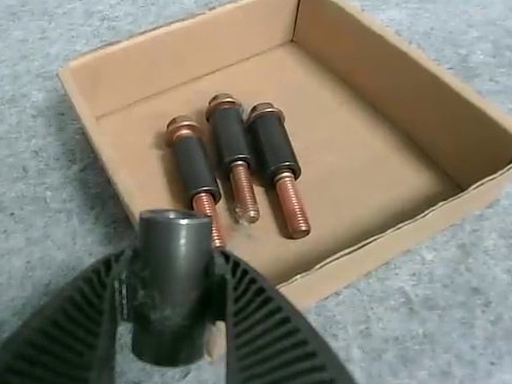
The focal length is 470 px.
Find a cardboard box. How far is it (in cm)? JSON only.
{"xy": [394, 90], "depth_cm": 24.4}
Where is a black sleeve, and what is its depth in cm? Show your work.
Position in the image: (168, 277)
Edge pixels: (162, 365), (173, 210)
Size in pixels = √((173 - 162)² + (365 - 210)²) = 155 px
Real size ≈ 3.6 cm
Depth = focal length · real size / size in pixels = 470 · 3.6 / 155 = 10.9 cm
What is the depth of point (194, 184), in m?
0.217
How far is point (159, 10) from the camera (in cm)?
34.1
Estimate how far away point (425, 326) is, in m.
0.182
